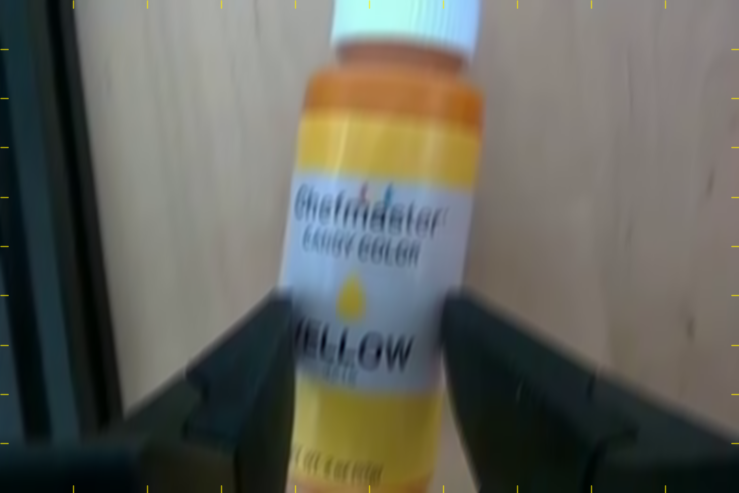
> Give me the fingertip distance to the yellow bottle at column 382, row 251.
0.8 inches
